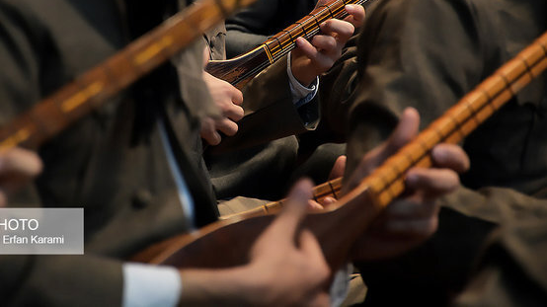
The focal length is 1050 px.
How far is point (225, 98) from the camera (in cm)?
154.0
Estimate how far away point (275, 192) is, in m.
1.821
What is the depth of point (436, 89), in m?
1.265
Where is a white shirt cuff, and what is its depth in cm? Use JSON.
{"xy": [299, 88], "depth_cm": 167.5}
